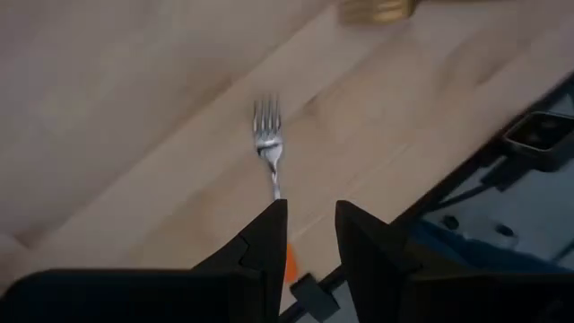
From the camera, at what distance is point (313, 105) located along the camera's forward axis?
0.237 m

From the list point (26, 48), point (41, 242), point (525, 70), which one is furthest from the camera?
point (525, 70)

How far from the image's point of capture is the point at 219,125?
0.223m

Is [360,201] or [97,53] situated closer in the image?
[97,53]

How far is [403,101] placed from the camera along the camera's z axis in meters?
0.258

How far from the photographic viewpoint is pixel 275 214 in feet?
0.289

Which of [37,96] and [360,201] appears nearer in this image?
[37,96]

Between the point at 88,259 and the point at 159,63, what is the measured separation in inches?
6.44

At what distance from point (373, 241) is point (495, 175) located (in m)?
0.280

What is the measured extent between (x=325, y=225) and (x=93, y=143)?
201mm

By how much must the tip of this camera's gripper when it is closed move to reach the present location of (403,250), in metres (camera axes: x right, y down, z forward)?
(0.016, 0.001, -0.044)

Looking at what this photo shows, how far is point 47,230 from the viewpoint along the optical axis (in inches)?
8.38

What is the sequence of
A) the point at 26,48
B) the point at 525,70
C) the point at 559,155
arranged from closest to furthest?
the point at 26,48 → the point at 559,155 → the point at 525,70

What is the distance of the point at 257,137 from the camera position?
234mm

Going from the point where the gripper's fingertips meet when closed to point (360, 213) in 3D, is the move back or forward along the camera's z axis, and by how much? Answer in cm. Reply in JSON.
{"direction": "back", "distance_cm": 1.8}

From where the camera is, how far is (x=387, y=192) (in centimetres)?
28.4

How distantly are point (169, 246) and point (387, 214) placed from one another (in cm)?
20.7

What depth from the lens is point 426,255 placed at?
0.064m

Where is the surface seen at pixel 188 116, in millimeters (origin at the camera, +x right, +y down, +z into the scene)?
(-74, -36, 214)

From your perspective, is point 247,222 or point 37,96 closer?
point 37,96

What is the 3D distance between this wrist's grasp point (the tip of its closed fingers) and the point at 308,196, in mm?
154

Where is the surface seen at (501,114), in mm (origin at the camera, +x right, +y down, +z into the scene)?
(216, -51, 291)

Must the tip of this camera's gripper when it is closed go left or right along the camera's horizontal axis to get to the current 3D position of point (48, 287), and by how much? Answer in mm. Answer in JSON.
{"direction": "left", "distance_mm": 38}

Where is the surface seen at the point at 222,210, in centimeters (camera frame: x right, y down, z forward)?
(-5.6, 3.9, 24.5)

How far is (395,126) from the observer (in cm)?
26.3

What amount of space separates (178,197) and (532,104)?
358 millimetres

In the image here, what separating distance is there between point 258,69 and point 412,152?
164mm
